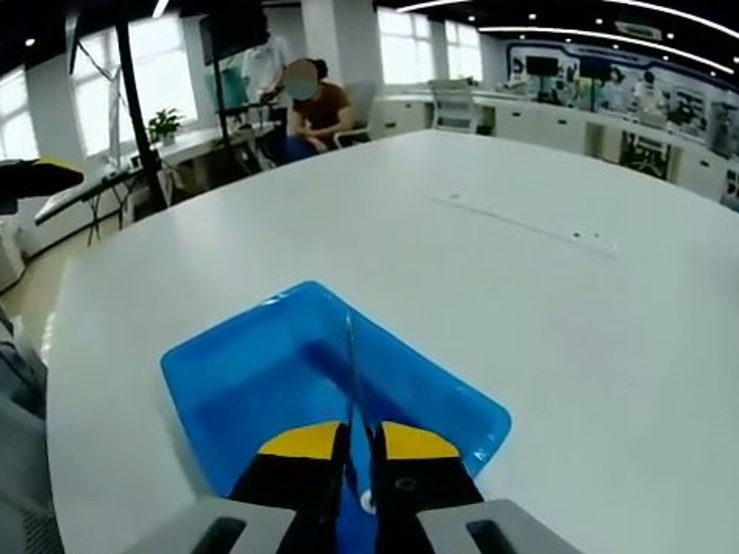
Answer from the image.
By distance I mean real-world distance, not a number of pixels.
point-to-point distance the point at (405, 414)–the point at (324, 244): 25.5 centimeters
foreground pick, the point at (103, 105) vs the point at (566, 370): the point at (566, 370)
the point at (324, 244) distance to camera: 39.6 centimeters
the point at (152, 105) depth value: 294.5 centimeters
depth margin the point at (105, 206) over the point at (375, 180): 228.3 centimeters
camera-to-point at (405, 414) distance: 18.5 centimeters
